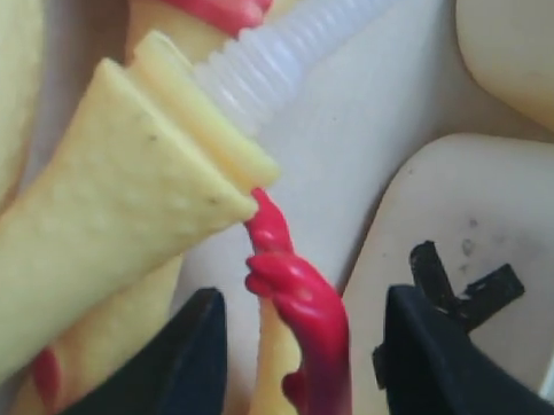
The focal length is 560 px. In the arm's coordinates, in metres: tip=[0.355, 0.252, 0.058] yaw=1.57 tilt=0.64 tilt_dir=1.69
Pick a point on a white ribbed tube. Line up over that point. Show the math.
White ribbed tube: pixel (320, 24)
Spot straight below the gripper: (304, 326)
Offset right in the image ≈ 0.005 m
Offset up in the image ≈ 0.062 m
Image right, in the arm's axes = (cos(yaw), sin(yaw)) = (cos(1.57), sin(1.57)) = (0.001, 1.000)
Image up, in the arm's axes = (-sin(yaw), cos(yaw)) = (-1.000, 0.001)
Move = offset right × image right + offset up × image up = 0.005 × (0.001, 1.000) + 0.062 × (-1.000, 0.001) = (-0.062, 0.005) m
New position = tip + move = (0.355, 0.252) + (-0.062, 0.005) = (0.293, 0.257) m
Length of the move = √((-0.062)² + 0.005²) = 0.062 m
Lined up to begin with (within 0.02 m)? 0.062 ≥ 0.02, so no
